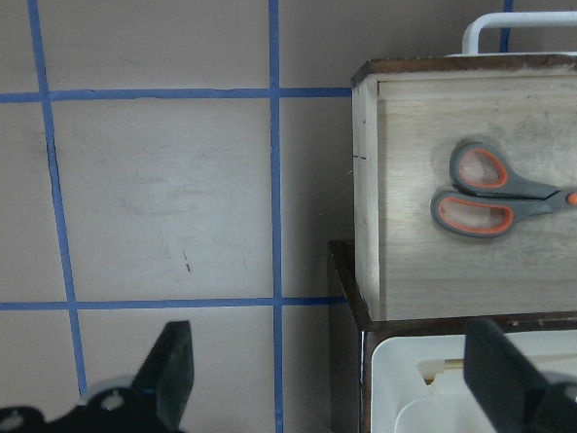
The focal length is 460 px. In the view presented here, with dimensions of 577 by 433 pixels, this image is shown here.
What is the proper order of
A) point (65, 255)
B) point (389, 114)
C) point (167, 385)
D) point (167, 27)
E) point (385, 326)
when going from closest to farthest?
point (167, 385) → point (385, 326) → point (389, 114) → point (167, 27) → point (65, 255)

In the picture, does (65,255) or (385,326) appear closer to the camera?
(385,326)

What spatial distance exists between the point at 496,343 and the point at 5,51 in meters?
0.51

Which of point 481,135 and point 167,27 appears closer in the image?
point 481,135

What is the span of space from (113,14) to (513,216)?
41.5 centimetres

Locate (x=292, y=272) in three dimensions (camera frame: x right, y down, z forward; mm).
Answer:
(4, 63, 511)

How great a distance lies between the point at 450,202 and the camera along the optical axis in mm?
372

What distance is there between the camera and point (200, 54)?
1.498 feet

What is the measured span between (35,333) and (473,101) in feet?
1.70

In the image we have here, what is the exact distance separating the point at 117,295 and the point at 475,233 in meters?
0.38

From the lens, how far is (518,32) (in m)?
0.45

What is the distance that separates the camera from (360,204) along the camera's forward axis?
15.04 inches

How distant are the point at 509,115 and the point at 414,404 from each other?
24.2 cm

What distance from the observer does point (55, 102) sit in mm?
466

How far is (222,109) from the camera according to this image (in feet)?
1.54

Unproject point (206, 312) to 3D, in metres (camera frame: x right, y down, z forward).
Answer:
(-0.093, 0.110, 0.521)

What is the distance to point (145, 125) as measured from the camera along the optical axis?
18.58 inches

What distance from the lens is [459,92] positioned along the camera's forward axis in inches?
14.09

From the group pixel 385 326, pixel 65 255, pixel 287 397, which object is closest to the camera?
pixel 385 326

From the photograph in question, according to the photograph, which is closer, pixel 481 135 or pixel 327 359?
pixel 481 135

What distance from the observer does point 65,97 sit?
46.5cm

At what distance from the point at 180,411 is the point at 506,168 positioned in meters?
0.33

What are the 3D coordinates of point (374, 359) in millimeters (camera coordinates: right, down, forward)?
(57, 95, 303)
